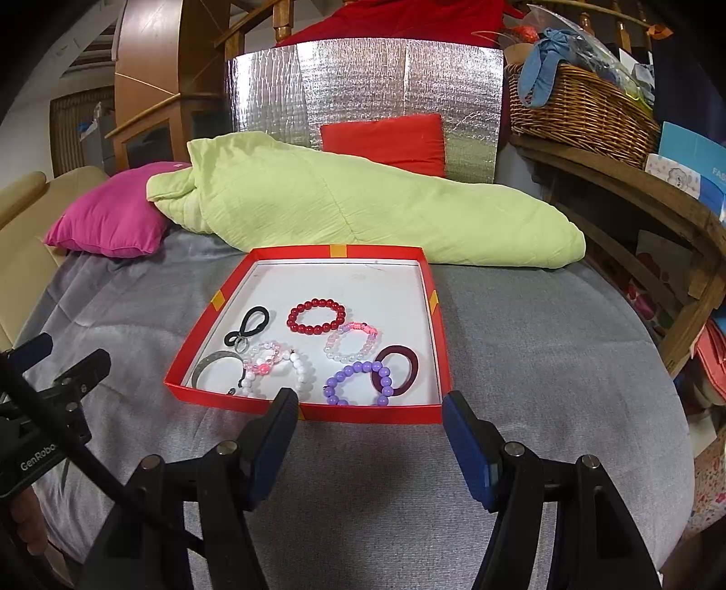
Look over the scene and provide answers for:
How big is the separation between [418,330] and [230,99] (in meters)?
1.12

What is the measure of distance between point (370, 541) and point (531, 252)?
446mm

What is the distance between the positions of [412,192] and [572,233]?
0.937ft

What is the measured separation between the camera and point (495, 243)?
39.4cm

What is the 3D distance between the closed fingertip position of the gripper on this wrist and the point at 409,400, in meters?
0.12

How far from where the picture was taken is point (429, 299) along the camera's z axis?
0.33 m

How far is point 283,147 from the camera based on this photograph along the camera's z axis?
0.55 metres

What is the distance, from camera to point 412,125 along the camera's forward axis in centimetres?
74.8

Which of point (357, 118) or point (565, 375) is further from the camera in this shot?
point (357, 118)

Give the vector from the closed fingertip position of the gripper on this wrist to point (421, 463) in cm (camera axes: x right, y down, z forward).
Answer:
(4.0, 7.4, 6.3)

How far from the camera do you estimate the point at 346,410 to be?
0.21 meters

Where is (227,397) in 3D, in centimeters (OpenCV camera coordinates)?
(-12.1, 6.7, 21.3)

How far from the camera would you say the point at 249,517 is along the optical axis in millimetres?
156

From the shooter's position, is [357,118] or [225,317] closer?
[225,317]

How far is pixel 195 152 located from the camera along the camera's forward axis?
1.367 feet

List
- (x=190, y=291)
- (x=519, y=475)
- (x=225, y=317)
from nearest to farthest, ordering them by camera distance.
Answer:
(x=519, y=475), (x=225, y=317), (x=190, y=291)

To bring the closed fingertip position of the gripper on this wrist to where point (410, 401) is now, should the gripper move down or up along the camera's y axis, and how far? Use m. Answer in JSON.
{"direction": "down", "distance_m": 0.034}

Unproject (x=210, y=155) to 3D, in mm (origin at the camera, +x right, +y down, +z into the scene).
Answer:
(-317, -332, 425)

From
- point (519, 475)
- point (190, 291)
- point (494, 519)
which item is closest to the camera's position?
point (519, 475)

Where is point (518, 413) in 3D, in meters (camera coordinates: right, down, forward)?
(0.140, 0.086, 0.221)

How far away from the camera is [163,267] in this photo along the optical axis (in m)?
0.48

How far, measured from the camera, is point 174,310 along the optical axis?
347mm

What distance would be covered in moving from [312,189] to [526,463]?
44.6 cm

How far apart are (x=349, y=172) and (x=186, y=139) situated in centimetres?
74.1

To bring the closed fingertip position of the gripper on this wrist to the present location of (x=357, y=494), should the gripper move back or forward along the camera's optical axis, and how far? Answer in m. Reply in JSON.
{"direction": "forward", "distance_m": 0.046}

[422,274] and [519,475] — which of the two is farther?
[422,274]

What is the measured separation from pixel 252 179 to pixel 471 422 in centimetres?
47.9
